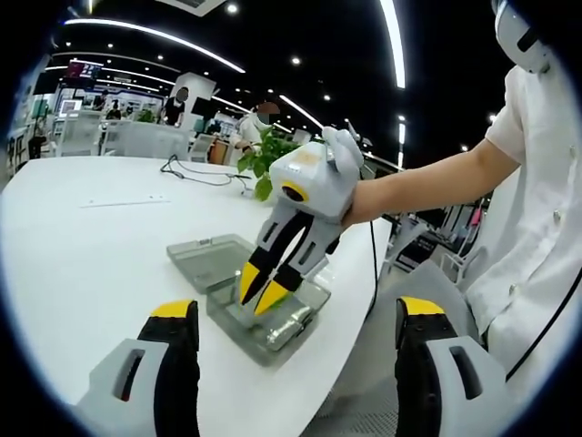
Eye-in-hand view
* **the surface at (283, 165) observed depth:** 6 inches
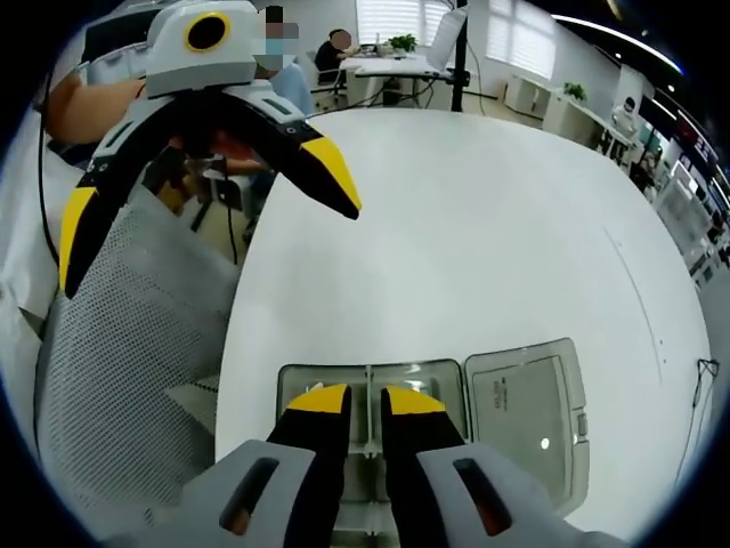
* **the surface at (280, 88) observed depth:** 24 inches
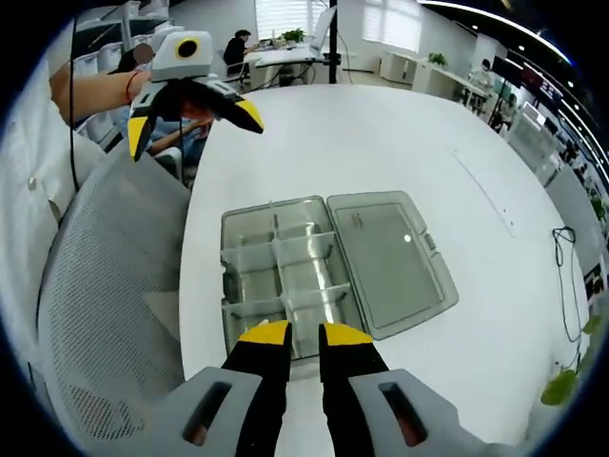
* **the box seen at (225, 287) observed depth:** 7 inches
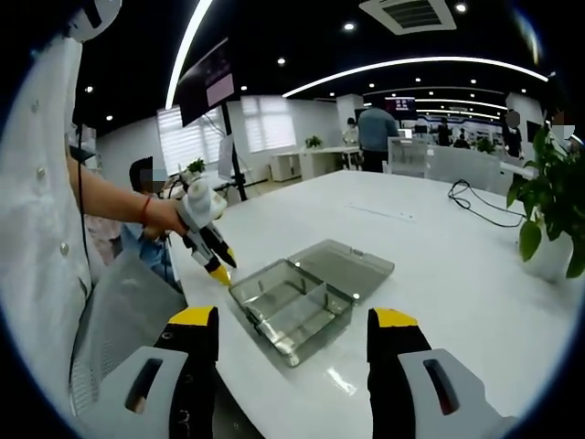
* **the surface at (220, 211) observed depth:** 13 inches
